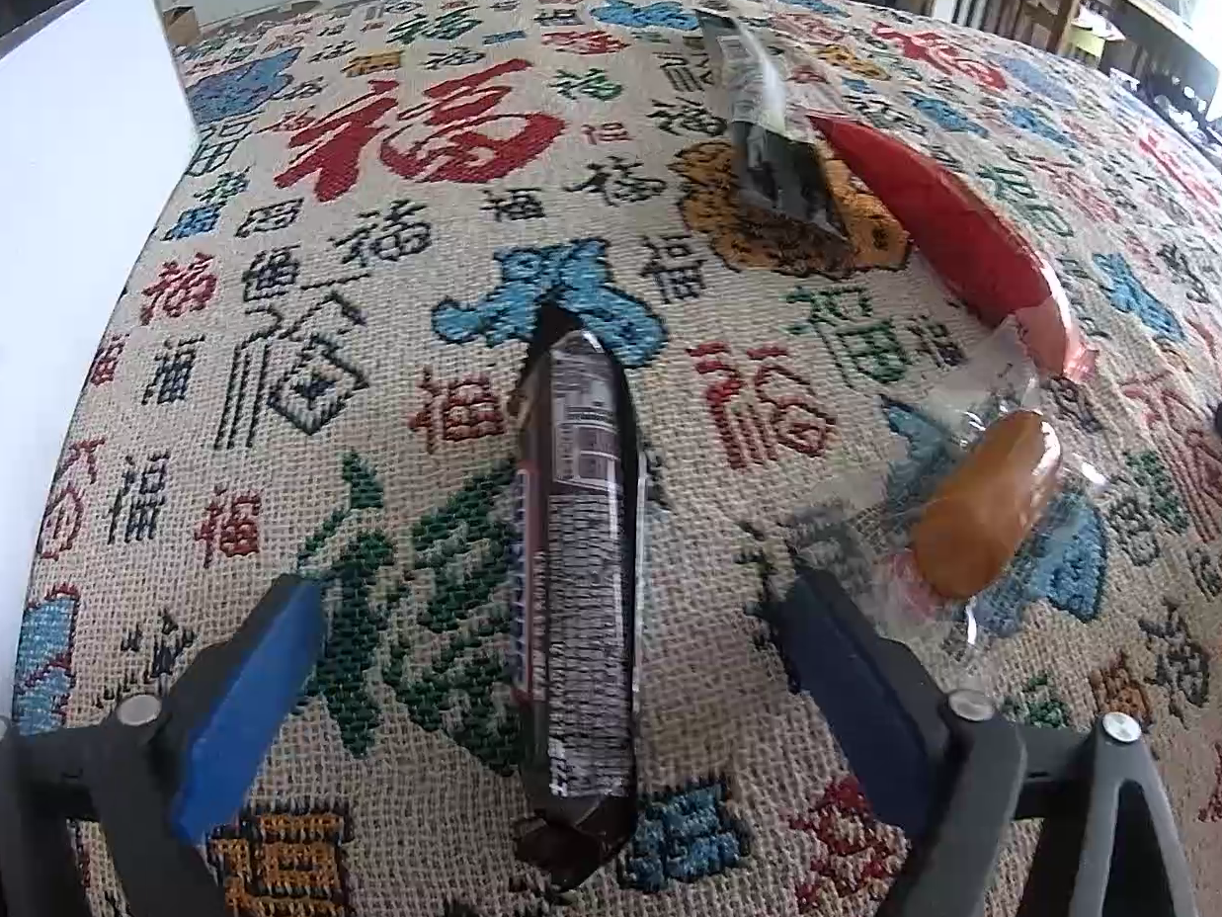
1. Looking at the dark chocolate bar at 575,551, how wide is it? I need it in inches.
Looks like 0.7 inches.
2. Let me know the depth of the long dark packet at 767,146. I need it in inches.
The long dark packet at 767,146 sits about 7.4 inches away.
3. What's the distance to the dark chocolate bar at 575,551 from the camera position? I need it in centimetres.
About 10.0 centimetres from the camera.
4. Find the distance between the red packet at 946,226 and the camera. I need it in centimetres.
It's roughly 15.6 centimetres from the lens.
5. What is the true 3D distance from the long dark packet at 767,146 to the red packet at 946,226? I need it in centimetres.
That's roughly 6.8 centimetres.
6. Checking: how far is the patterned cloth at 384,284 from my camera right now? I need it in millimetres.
It's about 170 millimetres away.
